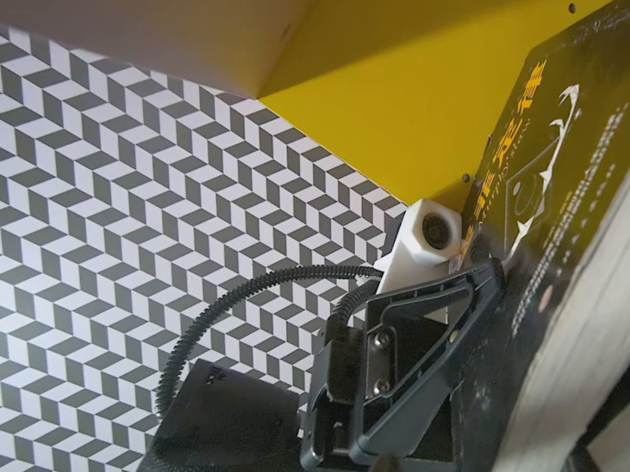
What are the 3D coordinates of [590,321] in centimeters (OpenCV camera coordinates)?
(5.1, 1.5, 6.9)

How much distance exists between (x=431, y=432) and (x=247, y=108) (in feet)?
1.580

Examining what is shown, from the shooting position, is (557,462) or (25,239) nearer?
(557,462)

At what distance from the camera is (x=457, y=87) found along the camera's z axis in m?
0.285

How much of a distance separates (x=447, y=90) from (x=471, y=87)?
0.059 feet

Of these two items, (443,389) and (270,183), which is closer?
(443,389)

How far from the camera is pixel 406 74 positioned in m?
0.285

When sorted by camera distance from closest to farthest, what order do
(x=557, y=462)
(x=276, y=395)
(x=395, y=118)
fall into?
(x=557, y=462) → (x=276, y=395) → (x=395, y=118)

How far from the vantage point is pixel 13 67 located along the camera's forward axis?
541 mm

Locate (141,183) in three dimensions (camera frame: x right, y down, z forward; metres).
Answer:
(-0.196, -0.061, 0.581)

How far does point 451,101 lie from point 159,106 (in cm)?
39.3

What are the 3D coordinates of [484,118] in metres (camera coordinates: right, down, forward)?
(0.125, -0.082, 0.289)

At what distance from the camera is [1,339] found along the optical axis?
1.951 ft

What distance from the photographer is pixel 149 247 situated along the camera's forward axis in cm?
59.9

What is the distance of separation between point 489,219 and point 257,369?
1.767 feet

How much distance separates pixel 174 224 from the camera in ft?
1.959

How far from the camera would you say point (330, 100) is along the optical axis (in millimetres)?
291

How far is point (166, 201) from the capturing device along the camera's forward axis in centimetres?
59.0

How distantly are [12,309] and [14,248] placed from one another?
6.7cm

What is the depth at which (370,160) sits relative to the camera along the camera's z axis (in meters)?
0.300

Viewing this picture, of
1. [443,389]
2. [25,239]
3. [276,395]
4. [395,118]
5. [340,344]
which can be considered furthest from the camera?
[25,239]

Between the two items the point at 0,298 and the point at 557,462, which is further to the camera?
the point at 0,298
